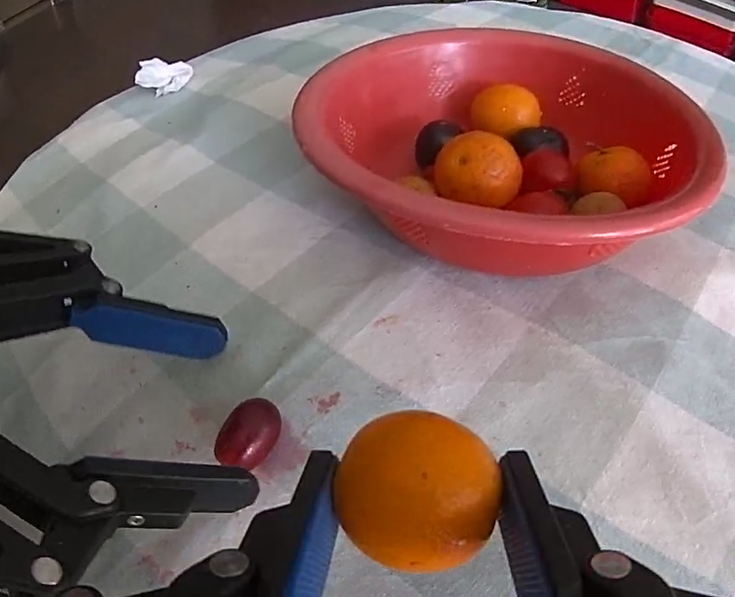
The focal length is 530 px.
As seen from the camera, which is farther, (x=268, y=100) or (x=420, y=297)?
(x=268, y=100)

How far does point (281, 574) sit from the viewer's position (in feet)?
0.25

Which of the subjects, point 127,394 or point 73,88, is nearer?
point 127,394

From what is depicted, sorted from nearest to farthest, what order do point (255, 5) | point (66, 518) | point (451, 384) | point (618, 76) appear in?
point (66, 518) → point (451, 384) → point (618, 76) → point (255, 5)

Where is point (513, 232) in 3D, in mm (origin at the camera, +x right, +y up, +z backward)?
(44, 21, -156)

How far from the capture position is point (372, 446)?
0.352ft

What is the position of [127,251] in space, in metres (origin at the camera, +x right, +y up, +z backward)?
(-0.130, 0.027, -0.264)

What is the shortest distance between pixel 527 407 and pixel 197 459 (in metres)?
0.12

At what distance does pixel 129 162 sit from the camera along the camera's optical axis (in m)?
0.33

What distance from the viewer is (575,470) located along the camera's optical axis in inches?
6.29

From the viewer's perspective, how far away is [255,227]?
0.26 meters

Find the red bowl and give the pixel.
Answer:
[328, 121]

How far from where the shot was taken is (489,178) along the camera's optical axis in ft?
0.69

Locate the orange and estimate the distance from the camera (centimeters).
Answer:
(419, 491), 9.9 centimeters

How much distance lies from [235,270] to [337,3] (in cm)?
222.1

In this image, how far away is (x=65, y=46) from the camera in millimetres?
2543

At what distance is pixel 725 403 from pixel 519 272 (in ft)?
0.33

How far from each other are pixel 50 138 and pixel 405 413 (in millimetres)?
2072

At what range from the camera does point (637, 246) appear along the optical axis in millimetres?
226
